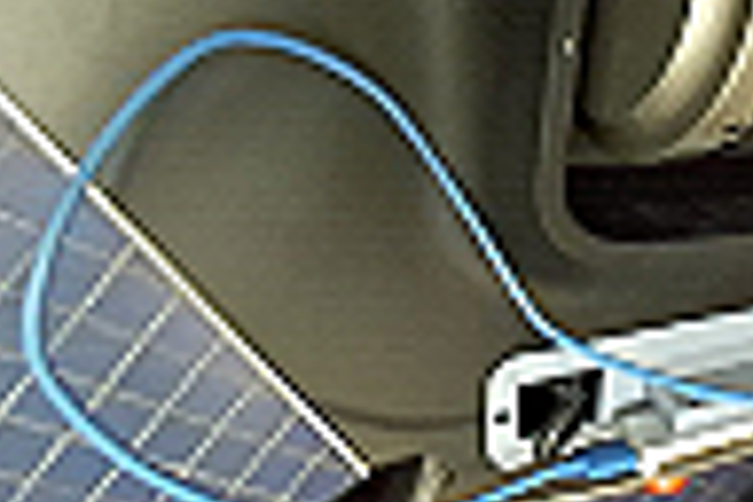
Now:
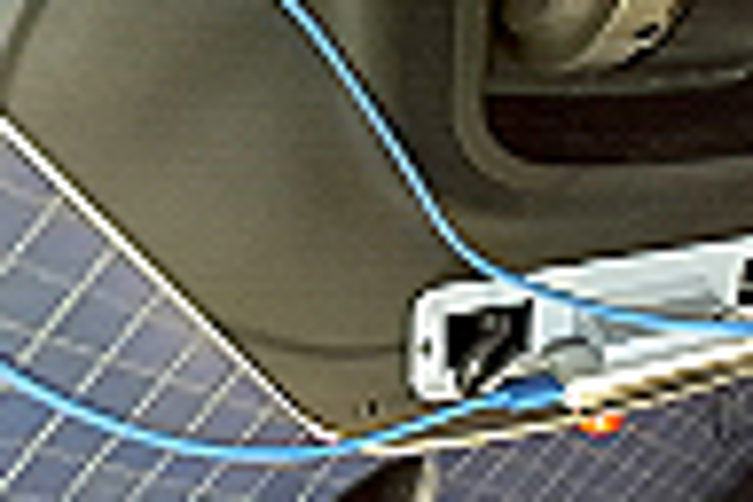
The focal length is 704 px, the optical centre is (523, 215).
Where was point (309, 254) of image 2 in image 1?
[394, 332]
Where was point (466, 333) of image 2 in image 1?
[541, 402]
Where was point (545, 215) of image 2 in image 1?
[616, 285]
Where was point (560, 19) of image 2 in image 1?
[651, 117]
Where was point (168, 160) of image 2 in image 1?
[268, 249]
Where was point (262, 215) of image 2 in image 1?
[352, 297]
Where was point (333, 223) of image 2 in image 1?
[417, 301]
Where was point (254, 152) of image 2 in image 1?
[346, 238]
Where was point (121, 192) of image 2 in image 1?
[224, 281]
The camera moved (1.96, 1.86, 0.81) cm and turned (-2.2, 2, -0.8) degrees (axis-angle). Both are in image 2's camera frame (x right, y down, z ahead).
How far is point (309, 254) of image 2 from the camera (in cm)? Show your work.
Match in image 1: (394, 332)
Lens distortion: small
With the camera's turn undone = (394, 332) rotated by (2.2, -2, 0.8) degrees = (368, 303)
Shift in x = 368 - 309 = 59 px
Pixels from centre = 368 - 523 = -155 px
Depth = (focal length × move right - pixels from centre × move ahead) / shift = (704 × 1.96 - (-155) × 0.81) / 59 = (1379.84 - (-125.55)) / 59 = 1505.39 / 59 = 25.5 cm
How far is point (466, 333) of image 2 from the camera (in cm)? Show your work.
Match in image 1: (541, 402)
Lens distortion: small
With the camera's turn undone = (541, 402) rotated by (2.2, -2, 0.8) degrees = (514, 373)
Shift in x = 514 - 466 = 48 px
Pixels from centre = 514 - 523 = -9 px
Depth = (focal length × move right - pixels from centre × move ahead) / shift = (704 × 1.96 - (-9) × 0.81) / 48 = (1379.84 - (-7.29)) / 48 = 1387.13 / 48 = 28.9 cm
